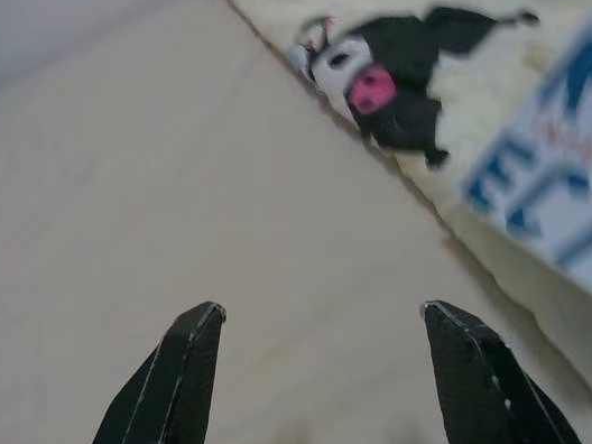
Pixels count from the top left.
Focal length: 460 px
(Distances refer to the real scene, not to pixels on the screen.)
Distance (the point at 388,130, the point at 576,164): 0.178 meters.
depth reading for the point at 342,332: 0.302 meters.
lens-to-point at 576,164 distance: 0.206 meters.
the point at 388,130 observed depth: 0.369 meters.
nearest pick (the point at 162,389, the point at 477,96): The point at 162,389.
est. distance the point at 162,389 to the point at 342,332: 0.237 meters.
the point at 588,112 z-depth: 0.204 meters.
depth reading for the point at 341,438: 0.257 meters.
